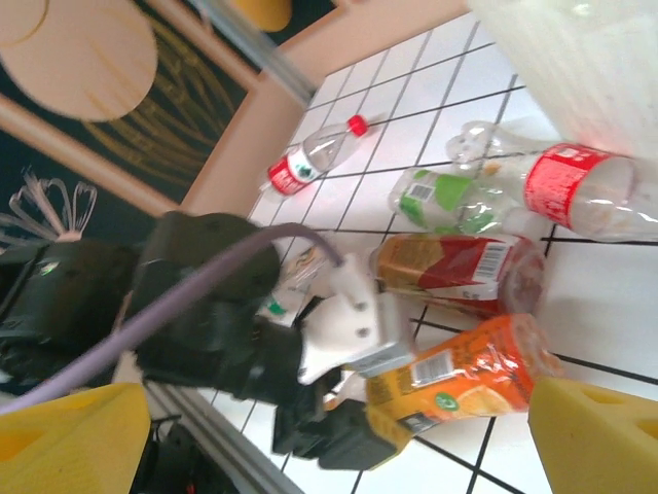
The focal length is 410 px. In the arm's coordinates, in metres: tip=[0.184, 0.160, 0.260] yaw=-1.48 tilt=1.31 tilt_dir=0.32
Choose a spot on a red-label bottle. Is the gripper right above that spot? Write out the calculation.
Red-label bottle: at (573, 187)
Where the gripper would land: below the image
Offset right in the image: about 0.070 m
Offset up in the image: about 0.195 m
Image right, in the arm's axes = (cos(yaw), sin(yaw)) = (cos(-1.48), sin(-1.48)) = (0.091, -0.996)
Image up, in the arm's axes = (-sin(yaw), cos(yaw)) = (0.996, 0.091)
Move = offset right * image right + offset up * image up = 0.070 * (0.091, -0.996) + 0.195 * (0.996, 0.091) = (0.201, -0.052) m
Target = tip + move = (0.184, 0.160) + (0.201, -0.052) = (0.385, 0.108) m
Distance to move = sqrt(0.201^2 + (-0.052)^2) = 0.208 m
Lined up (within 0.02 m)? 0.208 >= 0.02, so no
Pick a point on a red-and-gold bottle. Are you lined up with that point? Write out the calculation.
Red-and-gold bottle: at (452, 270)
Where the gripper would land: below the image
Offset right in the image: about -0.032 m
Offset up in the image: about 0.175 m
Image right, in the arm's axes = (cos(yaw), sin(yaw)) = (cos(-1.48), sin(-1.48)) = (0.091, -0.996)
Image up, in the arm's axes = (-sin(yaw), cos(yaw)) = (0.996, 0.091)
Move = offset right * image right + offset up * image up = -0.032 * (0.091, -0.996) + 0.175 * (0.996, 0.091) = (0.171, 0.048) m
Target = tip + move = (0.184, 0.160) + (0.171, 0.048) = (0.355, 0.208) m
Distance to move = sqrt(0.171^2 + 0.048^2) = 0.178 m
Lined up (within 0.02 m)? 0.178 >= 0.02, so no
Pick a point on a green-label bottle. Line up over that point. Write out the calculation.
Green-label bottle: at (442, 199)
Where the gripper would land: below the image
Offset right in the image: about -0.024 m
Offset up in the image: about 0.261 m
Image right, in the arm's axes = (cos(yaw), sin(yaw)) = (cos(-1.48), sin(-1.48)) = (0.091, -0.996)
Image up, in the arm's axes = (-sin(yaw), cos(yaw)) = (0.996, 0.091)
Move = offset right * image right + offset up * image up = -0.024 * (0.091, -0.996) + 0.261 * (0.996, 0.091) = (0.258, 0.048) m
Target = tip + move = (0.184, 0.160) + (0.258, 0.048) = (0.442, 0.208) m
Distance to move = sqrt(0.258^2 + 0.048^2) = 0.262 m
Lined up already (within 0.02 m)? 0.262 >= 0.02, so no
